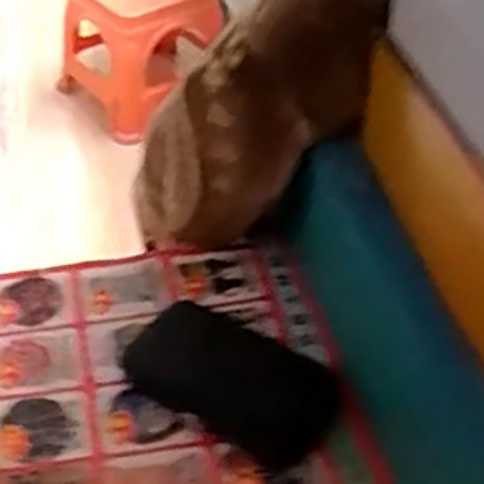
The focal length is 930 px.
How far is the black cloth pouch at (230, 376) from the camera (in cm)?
48.5
